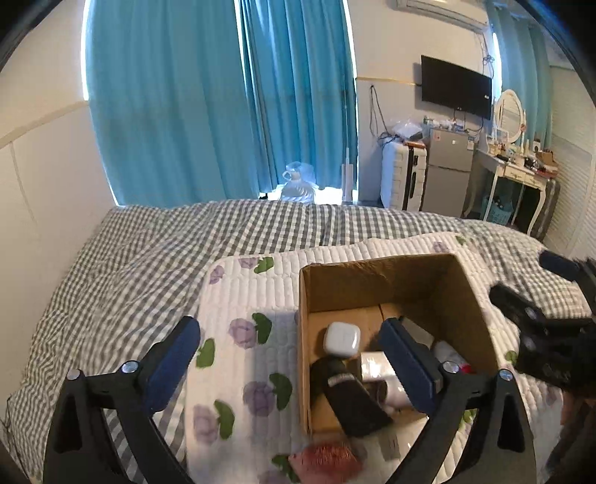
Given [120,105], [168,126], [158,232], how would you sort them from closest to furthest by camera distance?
1. [158,232]
2. [120,105]
3. [168,126]

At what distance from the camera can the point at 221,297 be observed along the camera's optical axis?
33.5 cm

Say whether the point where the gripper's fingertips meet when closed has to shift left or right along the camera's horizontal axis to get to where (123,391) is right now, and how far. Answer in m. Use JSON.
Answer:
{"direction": "left", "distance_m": 0.053}

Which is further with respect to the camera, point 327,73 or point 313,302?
point 327,73

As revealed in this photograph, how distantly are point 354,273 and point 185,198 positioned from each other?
44.43 inches

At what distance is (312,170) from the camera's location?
1883mm

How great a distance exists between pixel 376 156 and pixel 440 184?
622 mm

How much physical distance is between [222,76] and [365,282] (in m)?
1.665

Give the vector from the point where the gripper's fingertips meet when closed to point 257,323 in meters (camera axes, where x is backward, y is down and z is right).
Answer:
(-0.183, 0.063, -0.045)

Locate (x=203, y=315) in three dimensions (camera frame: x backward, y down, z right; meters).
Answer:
(-0.297, 0.085, -0.120)

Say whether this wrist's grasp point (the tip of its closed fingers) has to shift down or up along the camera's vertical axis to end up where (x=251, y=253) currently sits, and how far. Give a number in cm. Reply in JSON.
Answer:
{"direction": "up", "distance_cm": 3.7}

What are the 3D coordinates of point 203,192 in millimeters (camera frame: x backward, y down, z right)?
(-1242, -363, -504)

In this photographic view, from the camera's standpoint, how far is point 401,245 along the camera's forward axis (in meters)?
0.401

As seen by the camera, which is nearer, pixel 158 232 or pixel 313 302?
pixel 313 302

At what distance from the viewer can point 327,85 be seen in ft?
5.034

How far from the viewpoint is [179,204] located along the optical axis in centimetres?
110.0

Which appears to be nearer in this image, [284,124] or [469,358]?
[469,358]

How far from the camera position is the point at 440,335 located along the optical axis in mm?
269

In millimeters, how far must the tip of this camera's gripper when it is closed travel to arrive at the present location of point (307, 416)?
105

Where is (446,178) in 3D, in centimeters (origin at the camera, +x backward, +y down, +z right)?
(-135.4, -56.9, 118.0)

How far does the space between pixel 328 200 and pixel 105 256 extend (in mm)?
1858

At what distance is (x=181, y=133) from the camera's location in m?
0.985

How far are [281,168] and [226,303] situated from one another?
196.6 cm

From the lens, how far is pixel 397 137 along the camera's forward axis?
4.706ft

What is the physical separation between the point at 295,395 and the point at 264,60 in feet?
7.351

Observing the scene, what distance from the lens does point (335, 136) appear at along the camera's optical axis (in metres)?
1.803

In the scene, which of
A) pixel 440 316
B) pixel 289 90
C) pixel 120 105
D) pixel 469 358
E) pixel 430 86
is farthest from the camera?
pixel 289 90
